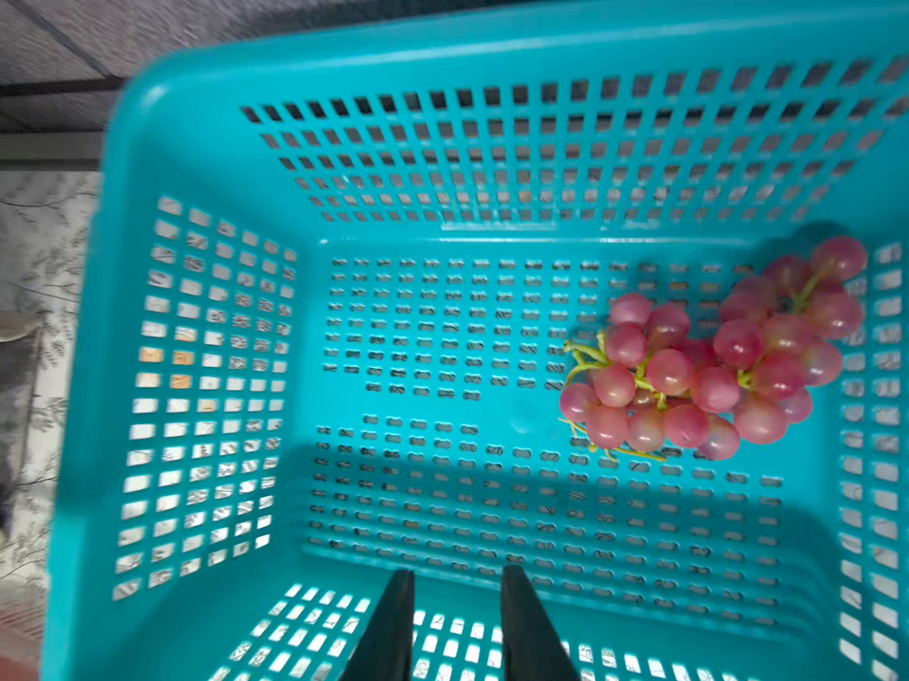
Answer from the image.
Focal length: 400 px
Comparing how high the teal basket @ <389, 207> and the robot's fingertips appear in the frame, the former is higher.
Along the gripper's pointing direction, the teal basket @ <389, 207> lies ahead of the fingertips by 7in.
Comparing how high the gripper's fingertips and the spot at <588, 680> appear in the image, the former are higher.
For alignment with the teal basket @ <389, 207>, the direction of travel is left.
